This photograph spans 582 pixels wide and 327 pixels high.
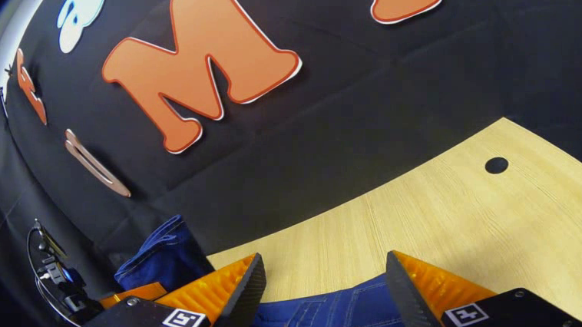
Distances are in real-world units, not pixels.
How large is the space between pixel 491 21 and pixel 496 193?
42.4cm

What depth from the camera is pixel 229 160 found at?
1.725 ft

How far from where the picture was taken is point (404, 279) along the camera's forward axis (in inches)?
4.18

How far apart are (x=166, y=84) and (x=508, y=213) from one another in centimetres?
69.5

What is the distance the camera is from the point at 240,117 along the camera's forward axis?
45.9 cm

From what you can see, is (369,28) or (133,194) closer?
(369,28)

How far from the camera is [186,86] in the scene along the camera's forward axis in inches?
16.31

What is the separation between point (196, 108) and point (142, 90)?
133 millimetres

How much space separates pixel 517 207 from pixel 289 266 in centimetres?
53.0

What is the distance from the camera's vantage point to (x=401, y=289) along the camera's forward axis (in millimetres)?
104

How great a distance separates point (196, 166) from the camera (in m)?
0.534

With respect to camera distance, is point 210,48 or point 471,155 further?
point 471,155

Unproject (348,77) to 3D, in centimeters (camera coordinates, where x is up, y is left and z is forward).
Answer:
(17.8, -10.2, 41.3)

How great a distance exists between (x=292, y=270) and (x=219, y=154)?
0.351m

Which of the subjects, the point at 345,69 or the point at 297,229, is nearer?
the point at 345,69

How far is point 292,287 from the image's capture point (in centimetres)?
49.2

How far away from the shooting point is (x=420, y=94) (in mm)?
432

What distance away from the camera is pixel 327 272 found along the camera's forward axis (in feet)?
1.561

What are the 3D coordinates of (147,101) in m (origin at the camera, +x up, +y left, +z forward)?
(0.139, 0.302, 0.431)

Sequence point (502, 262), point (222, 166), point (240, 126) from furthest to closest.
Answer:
point (222, 166) → point (240, 126) → point (502, 262)

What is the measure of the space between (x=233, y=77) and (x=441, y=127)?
467mm

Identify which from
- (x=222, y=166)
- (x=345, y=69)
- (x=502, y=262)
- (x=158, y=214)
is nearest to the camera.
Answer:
(x=502, y=262)

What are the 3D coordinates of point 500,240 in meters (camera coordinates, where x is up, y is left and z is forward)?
(-0.152, -0.337, 0.274)
